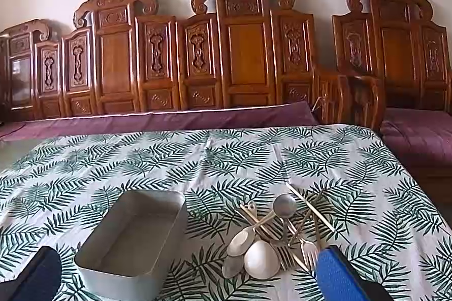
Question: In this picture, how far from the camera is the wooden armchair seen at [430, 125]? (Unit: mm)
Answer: Maybe 1055 millimeters.

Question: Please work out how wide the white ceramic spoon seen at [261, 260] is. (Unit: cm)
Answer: Approximately 5 centimeters.

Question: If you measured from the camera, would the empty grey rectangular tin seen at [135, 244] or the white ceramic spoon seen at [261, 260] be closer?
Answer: The white ceramic spoon is in front.

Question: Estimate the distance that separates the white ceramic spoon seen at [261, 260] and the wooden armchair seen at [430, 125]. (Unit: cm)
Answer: Estimated: 118 centimeters.

